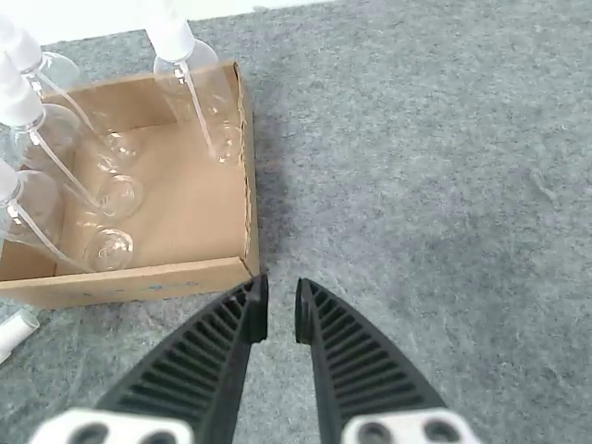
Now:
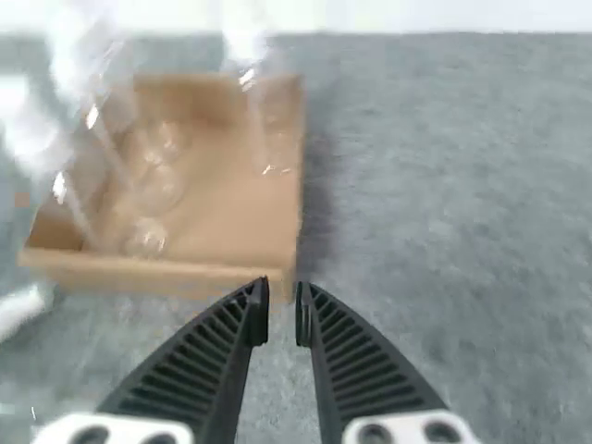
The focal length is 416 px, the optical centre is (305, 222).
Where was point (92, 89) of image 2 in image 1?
[25, 117]
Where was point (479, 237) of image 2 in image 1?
[429, 192]
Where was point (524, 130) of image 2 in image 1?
[463, 80]
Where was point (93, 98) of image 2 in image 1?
[28, 125]
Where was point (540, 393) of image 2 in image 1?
[499, 329]
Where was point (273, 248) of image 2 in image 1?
[237, 236]
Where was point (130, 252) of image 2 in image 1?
[102, 263]
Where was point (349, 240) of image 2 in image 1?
[308, 217]
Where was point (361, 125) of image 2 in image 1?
[306, 100]
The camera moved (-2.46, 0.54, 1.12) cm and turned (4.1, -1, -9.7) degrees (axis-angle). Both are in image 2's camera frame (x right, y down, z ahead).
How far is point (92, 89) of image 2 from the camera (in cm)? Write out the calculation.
Same point in image 1: (25, 117)
Lens distortion: small
Without the rotation = (25, 117) rotated by (-4.1, 1, 9.7) degrees = (59, 106)
Shift in x = 59 - 92 = -33 px
Pixels from centre = 59 - 305 = -246 px
Depth = (focal length * move right - pixels from centre * move ahead) / shift = (416 * (-2.46) - (-246) * 1.12) / (-33) = (-1023.36 - (-275.52)) / (-33) = -747.84 / (-33) = 22.7 cm
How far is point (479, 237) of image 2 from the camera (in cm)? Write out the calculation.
Same point in image 1: (429, 192)
Lens distortion: small
Without the rotation = (429, 192) rotated by (-4.1, 1, 9.7) degrees = (438, 244)
Shift in x = 438 - 479 = -41 px
Pixels from centre = 438 - 305 = 133 px
Depth = (focal length * move right - pixels from centre * move ahead) / shift = (416 * (-2.46) - 133 * 1.12) / (-41) = (-1023.36 - 148.96) / (-41) = -1172.32 / (-41) = 28.6 cm
